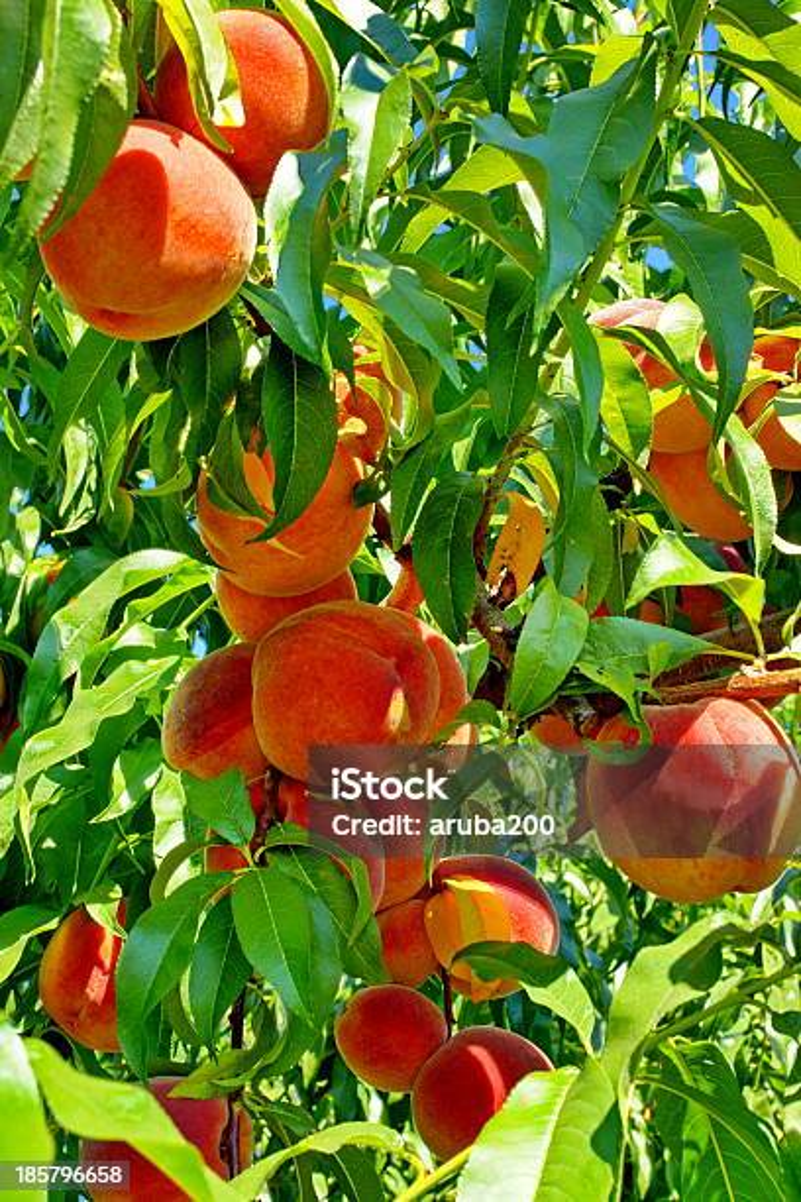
The peach at (154, 238) lies at roughly 0.939 m from the camera.
The green leaf at (713, 297) is at a depth of 0.974 m.
The estimated depth of the spot at (214, 268) from the camera is 0.954 m.
The spot at (307, 729) is at a depth of 1.110 m.
